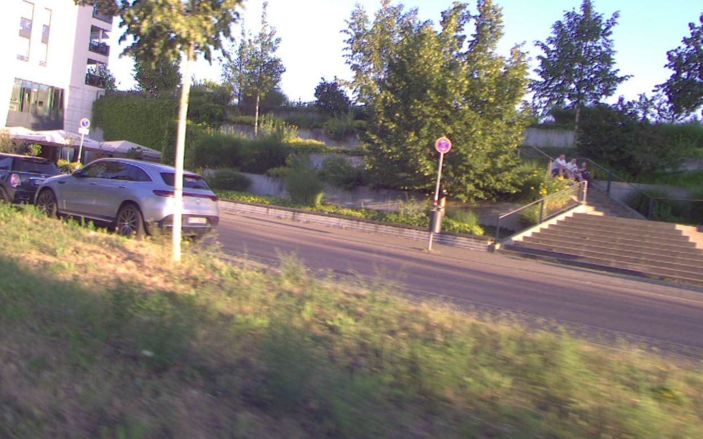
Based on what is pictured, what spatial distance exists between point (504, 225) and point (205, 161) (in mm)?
14973

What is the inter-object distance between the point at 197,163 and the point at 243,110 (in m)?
9.64

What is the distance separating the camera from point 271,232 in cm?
1679

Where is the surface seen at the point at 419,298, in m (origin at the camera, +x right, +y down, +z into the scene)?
(1.09, 1.23, 9.03)

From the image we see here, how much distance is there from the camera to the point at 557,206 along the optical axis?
19512 mm

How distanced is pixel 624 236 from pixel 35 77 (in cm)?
4429

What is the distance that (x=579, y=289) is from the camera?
12.3 m

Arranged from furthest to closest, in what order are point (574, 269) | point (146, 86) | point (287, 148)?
point (146, 86) > point (287, 148) > point (574, 269)

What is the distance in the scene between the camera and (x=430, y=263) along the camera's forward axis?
13.8m

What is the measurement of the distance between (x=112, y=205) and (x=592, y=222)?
14732 mm

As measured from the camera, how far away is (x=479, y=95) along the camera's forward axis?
1980 cm

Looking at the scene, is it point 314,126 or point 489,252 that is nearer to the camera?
point 489,252

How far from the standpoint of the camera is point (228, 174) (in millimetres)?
24493

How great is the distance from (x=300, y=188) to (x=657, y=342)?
629 inches

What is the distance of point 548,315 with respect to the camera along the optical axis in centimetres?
918

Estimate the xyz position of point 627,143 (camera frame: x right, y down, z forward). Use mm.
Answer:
(11025, -2930, 22534)

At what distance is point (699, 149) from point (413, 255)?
17.2 metres

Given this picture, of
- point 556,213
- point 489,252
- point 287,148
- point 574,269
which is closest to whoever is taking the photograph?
point 574,269

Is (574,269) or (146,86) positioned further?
(146,86)

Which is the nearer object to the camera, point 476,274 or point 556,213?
point 476,274

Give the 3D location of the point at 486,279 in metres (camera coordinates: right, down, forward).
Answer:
(2.97, 1.25, 12.36)

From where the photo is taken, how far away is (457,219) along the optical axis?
65.0 feet

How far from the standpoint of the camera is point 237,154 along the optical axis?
86.6ft
